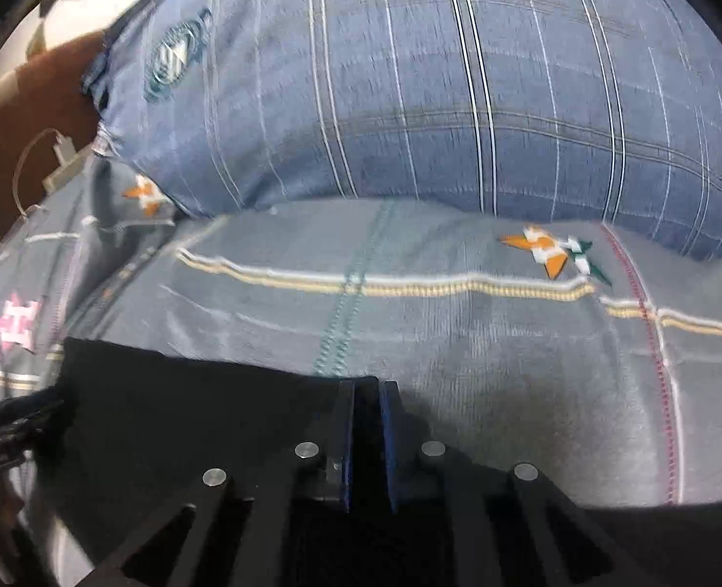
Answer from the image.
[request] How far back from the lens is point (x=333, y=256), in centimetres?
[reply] It's 23.6 cm away.
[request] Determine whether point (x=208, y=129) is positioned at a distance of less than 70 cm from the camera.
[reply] yep
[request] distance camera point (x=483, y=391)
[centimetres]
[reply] Looks like 13.3 cm.
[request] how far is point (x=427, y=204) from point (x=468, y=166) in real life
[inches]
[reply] Approximately 2.4 in.
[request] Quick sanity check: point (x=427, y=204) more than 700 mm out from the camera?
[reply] nope
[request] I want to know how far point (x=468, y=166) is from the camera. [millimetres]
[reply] About 277 mm from the camera.
